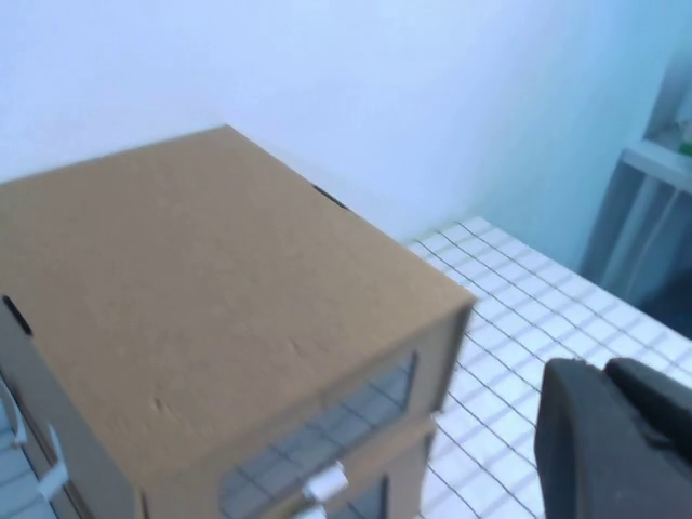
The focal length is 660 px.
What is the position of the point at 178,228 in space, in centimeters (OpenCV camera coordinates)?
(-13.7, -3.1, 53.5)

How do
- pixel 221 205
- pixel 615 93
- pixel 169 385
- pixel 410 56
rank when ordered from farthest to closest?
pixel 615 93, pixel 410 56, pixel 221 205, pixel 169 385

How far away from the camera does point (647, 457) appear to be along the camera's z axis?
8.4 centimetres

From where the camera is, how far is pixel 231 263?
504 mm

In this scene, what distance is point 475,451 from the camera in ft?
2.37

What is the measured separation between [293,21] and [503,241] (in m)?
0.51

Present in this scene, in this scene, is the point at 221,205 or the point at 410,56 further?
the point at 410,56

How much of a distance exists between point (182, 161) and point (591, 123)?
81.9 centimetres

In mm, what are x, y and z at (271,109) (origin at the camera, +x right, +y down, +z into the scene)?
(-84, -174, 732)

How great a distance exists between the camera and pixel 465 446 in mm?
727

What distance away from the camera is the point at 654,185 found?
1376mm

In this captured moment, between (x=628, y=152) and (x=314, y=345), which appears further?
(x=628, y=152)

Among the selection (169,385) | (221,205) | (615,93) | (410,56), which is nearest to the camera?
(169,385)

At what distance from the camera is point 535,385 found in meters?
0.81

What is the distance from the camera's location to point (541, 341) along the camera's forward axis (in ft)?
2.85

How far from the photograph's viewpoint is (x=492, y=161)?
104.8cm

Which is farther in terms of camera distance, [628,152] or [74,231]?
[628,152]

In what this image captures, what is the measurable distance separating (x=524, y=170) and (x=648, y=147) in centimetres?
35.2

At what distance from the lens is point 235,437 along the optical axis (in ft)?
1.26

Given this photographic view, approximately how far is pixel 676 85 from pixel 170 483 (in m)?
1.27

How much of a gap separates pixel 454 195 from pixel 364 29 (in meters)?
0.36

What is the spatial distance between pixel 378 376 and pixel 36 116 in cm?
38.1

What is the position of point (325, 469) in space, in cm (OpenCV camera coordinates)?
(-1.6, 15.2, 49.3)
